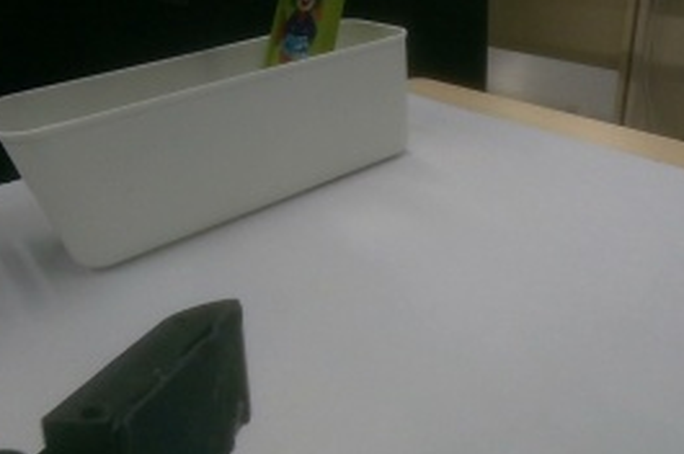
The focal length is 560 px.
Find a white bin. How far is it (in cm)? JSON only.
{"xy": [161, 145], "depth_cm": 33.9}
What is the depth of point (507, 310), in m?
0.30
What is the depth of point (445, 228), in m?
0.37
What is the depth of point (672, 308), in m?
0.29
